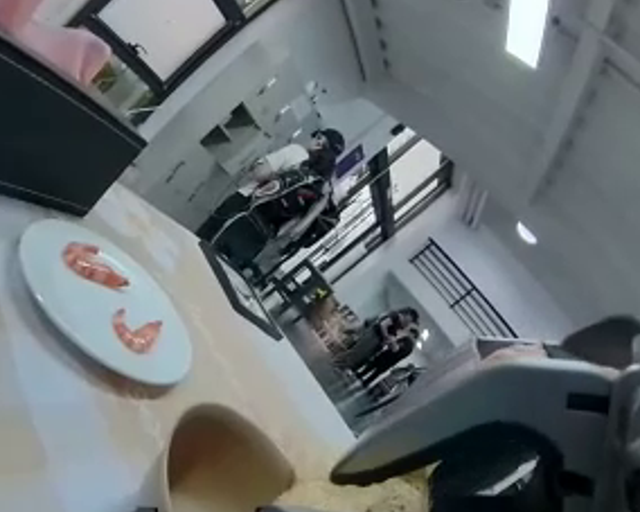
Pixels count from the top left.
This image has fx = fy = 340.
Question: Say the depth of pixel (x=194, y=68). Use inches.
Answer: Along the camera's viewing axis, pixel (x=194, y=68) is 104.6 in out.

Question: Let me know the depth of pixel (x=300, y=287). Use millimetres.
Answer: From the lens, pixel (x=300, y=287) is about 5098 mm away.

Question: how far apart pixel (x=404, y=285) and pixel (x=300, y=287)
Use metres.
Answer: The direct distance between pixel (x=404, y=285) and pixel (x=300, y=287) works out to 2.150 m.

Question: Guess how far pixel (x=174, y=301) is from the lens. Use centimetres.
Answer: Pixel (x=174, y=301) has a depth from the camera of 33.8 cm.

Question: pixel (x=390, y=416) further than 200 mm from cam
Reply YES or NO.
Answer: NO

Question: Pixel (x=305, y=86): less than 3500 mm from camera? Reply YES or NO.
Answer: YES

